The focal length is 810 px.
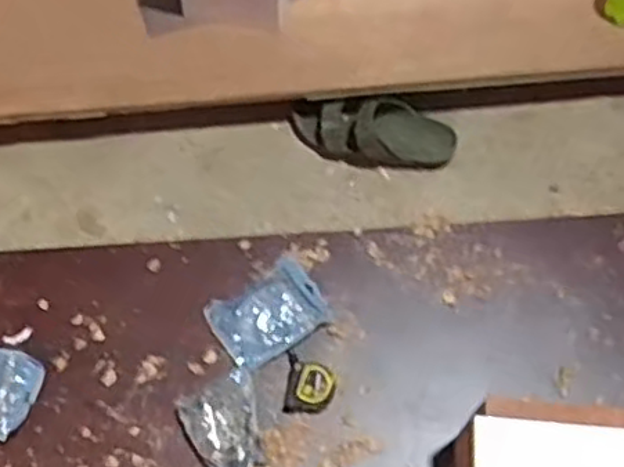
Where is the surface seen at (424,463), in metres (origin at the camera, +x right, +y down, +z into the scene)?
(0.163, 0.337, 1.196)

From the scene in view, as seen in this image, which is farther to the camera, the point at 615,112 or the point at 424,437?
the point at 615,112

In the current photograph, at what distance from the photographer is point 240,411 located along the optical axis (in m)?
1.206

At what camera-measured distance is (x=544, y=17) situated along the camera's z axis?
147.5 cm

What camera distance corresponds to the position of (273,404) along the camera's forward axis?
122.4 cm

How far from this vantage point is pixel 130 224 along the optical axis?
4.590ft

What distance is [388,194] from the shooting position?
1416 mm

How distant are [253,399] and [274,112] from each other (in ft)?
1.702

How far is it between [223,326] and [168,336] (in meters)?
0.091

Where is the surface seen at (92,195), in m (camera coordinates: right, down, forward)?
(-0.387, -0.067, 1.414)

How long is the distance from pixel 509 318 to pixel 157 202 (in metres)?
0.624

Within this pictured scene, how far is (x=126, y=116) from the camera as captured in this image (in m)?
1.396

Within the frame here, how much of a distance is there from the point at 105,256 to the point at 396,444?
22.13 inches

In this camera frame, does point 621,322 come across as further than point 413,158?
No

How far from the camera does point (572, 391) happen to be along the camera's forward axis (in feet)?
4.039

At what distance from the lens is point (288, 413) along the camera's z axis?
3.985 ft

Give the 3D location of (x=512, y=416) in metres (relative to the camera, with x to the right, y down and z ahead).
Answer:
(0.242, 0.222, 0.994)

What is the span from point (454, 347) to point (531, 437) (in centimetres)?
29.5

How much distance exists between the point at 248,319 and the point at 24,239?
0.439m

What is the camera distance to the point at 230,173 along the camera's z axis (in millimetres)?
1434

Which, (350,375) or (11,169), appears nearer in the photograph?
(350,375)
